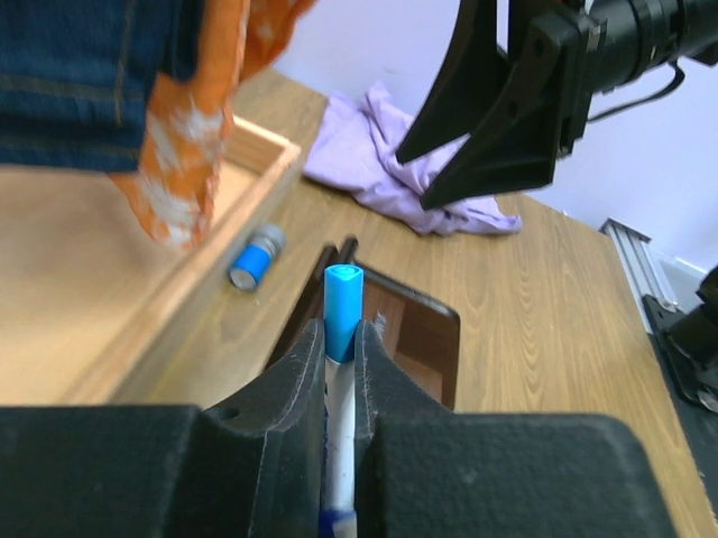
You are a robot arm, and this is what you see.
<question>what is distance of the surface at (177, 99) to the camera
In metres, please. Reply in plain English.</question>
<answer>Estimated at 0.242 m.</answer>
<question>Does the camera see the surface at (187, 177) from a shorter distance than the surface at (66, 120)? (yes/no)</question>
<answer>no</answer>
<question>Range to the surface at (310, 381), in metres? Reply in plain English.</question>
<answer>Its depth is about 0.092 m.</answer>
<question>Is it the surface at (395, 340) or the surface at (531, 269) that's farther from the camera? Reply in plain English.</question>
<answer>The surface at (531, 269), by depth.</answer>
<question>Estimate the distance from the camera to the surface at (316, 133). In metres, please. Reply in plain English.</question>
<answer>I'd say 0.651 m.</answer>
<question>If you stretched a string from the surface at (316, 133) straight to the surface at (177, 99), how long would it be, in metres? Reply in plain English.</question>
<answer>Roughly 0.425 m.</answer>
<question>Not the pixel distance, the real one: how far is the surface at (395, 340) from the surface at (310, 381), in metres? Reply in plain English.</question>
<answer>My estimate is 0.141 m.</answer>
